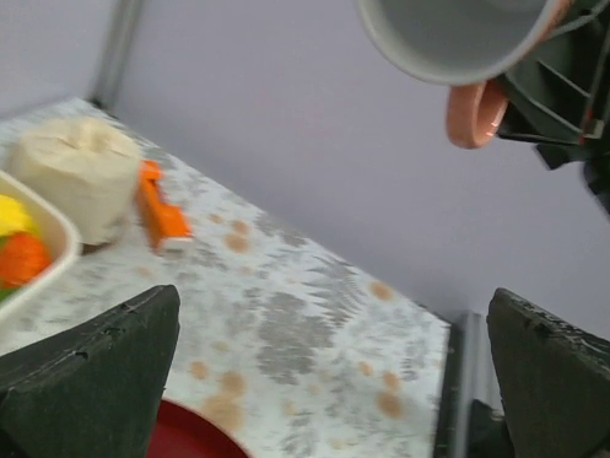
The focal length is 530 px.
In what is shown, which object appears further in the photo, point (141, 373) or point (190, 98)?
point (190, 98)

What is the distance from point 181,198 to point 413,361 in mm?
407

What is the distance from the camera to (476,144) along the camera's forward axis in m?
0.24

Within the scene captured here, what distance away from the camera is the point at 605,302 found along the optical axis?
2.652ft

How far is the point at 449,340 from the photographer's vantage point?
807 mm

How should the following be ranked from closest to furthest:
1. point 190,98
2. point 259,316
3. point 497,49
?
point 497,49
point 259,316
point 190,98

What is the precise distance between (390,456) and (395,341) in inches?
7.40

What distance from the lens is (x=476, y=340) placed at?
82.4 cm

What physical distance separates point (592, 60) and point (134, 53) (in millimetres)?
764

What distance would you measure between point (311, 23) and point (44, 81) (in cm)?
39.9

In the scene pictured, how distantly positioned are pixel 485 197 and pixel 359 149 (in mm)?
209

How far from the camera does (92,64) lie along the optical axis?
870 mm

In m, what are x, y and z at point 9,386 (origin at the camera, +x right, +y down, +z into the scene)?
(-0.043, 0.023, 0.079)

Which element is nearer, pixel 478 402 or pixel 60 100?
pixel 478 402

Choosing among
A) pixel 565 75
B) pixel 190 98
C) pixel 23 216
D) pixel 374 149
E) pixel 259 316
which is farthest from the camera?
pixel 190 98

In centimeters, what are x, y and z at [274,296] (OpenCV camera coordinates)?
(-4.0, 9.0, 70.7)

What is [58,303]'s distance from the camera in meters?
0.55

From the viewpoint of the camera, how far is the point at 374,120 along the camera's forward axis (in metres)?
0.80

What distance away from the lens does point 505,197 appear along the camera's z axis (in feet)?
2.58

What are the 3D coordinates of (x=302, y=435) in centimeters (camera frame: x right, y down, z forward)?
(-0.2, 21.7, 55.5)

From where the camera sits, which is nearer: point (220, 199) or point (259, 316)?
point (259, 316)

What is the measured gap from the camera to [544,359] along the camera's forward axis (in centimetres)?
10.3

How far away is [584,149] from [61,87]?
2.497 feet
